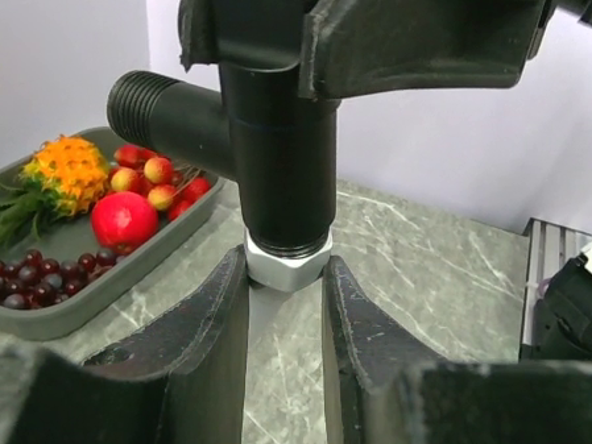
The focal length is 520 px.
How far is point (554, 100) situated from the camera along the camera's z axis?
2.284ft

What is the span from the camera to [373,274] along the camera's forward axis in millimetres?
682

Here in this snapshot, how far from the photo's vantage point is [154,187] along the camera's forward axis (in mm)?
692

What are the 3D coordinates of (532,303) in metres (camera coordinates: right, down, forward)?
(0.306, 0.106, 0.661)

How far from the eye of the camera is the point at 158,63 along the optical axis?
3.092ft

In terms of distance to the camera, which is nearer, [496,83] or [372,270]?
[496,83]

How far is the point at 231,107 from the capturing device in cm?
10.5

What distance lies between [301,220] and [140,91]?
0.051 meters

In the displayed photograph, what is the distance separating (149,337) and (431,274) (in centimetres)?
64.4

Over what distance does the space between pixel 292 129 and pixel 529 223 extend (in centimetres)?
80.1

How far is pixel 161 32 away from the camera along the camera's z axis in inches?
35.48

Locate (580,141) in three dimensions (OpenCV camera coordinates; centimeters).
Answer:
(40.5, -11.4, 71.4)

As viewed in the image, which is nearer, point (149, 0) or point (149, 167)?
point (149, 167)

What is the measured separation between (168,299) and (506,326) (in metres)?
0.412

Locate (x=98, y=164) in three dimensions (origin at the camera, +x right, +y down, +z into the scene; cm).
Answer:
(-26.3, -7.8, 69.1)

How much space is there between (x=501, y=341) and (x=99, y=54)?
2.406 ft

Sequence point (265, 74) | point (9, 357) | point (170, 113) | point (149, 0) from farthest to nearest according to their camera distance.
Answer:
point (149, 0)
point (170, 113)
point (265, 74)
point (9, 357)

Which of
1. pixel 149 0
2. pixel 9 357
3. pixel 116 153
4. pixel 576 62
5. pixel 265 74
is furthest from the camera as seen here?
pixel 149 0

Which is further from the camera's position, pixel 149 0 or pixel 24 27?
pixel 149 0

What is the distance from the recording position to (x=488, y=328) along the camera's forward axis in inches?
24.52

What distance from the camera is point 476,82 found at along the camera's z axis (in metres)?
0.128

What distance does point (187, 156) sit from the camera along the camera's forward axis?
0.411ft

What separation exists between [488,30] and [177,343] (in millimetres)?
110
